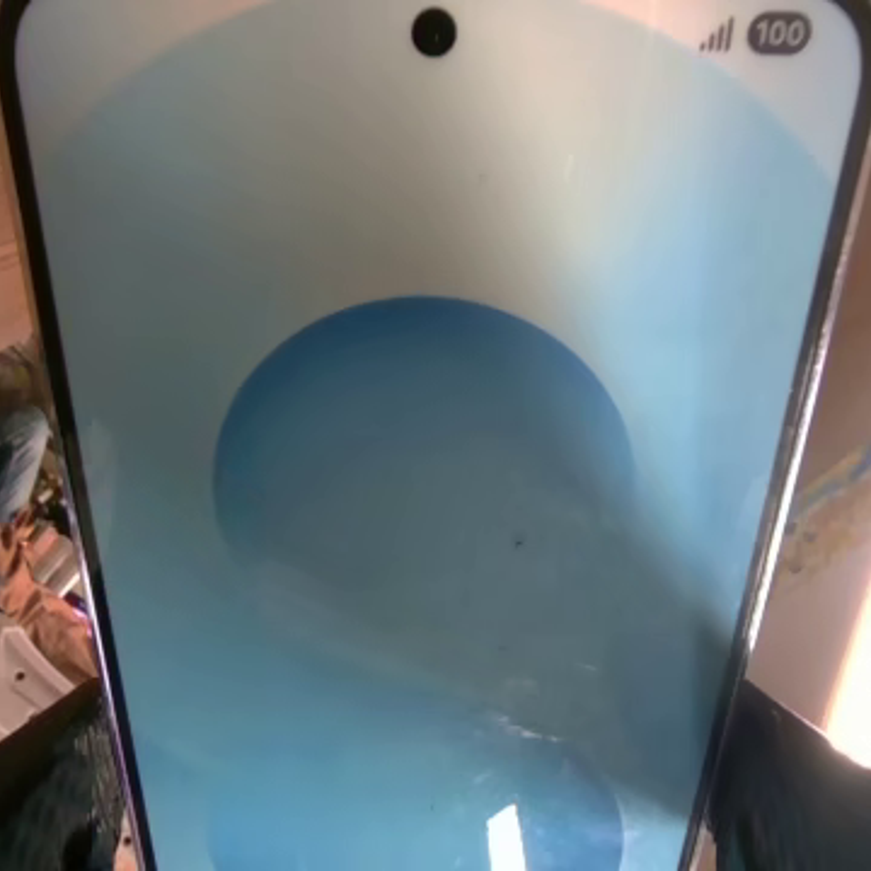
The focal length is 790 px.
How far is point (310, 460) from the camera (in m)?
0.076
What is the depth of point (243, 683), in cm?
8.7
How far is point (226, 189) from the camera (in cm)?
6.6
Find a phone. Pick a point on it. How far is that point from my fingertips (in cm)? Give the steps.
Where the fingertips would meet: at (414, 715), depth ~ 9.5 cm
Phone: at (434, 231), depth ~ 6.7 cm
Ahead = object depth - fingertip depth = 6.7 - 9.5 = -2.8 cm
Right of the fingertips ~ 0.2 cm
Down from the fingertips ~ -5.1 cm
Total distance = sqrt(ahead**2 + right**2 + down**2) = sqrt((-2.8)**2 + 0.2**2 + (-5.1)**2) = 5.8 cm
